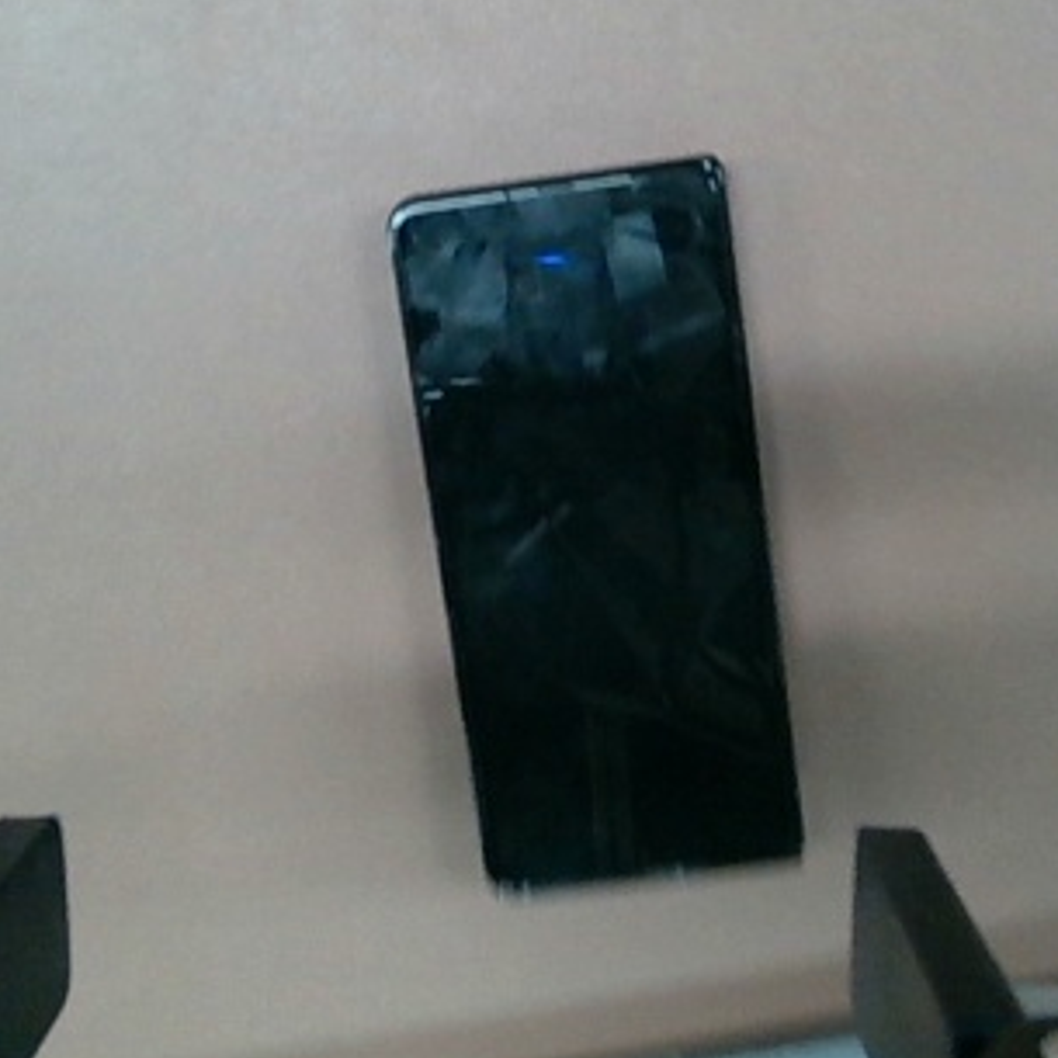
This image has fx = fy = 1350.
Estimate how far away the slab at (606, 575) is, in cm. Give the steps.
True size: about 15.3 cm
Endpoints: (552, 177), (648, 874)
Size in the image = sqrt((648 - 552)^2 + (874 - 177)^2) = 704 px
Distance from the camera = focal length * true size / size in the image = 1350 * 15.3 / 704 = 29.3 cm
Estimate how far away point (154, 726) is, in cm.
30.1
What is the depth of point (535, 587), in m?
0.287
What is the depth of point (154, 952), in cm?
30.8
